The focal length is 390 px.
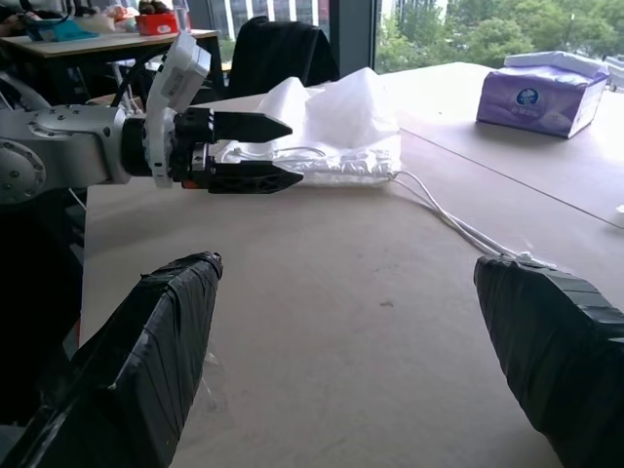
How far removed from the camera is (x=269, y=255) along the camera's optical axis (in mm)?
286

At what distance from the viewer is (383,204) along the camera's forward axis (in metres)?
0.344

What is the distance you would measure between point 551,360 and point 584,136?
519 mm

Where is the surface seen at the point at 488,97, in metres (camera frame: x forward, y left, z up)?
(0.502, -0.241, 0.179)

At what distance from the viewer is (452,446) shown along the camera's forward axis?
0.166 meters

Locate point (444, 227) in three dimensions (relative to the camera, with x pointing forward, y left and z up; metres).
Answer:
(0.309, -0.111, 0.004)

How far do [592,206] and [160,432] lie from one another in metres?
0.382

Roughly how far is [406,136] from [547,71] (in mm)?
202

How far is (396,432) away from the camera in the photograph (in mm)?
172

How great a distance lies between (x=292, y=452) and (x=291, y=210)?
209 millimetres

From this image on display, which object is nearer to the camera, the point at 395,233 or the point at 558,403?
the point at 558,403

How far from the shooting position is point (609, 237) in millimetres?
288

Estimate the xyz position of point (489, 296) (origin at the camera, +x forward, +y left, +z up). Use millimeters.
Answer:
(93, -45, -16)

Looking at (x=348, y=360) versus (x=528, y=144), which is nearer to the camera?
(x=348, y=360)

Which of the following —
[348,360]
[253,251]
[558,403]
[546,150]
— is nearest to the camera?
[558,403]

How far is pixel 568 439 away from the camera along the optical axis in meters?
0.065

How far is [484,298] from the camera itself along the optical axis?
9.7 cm

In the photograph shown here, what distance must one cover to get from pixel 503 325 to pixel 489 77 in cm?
50.0

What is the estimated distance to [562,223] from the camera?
12.10 inches

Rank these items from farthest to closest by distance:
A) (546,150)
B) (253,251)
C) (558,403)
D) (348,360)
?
(546,150), (253,251), (348,360), (558,403)

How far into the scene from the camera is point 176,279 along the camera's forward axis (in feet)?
0.250

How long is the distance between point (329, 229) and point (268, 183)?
0.063m

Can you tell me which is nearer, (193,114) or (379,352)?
(379,352)
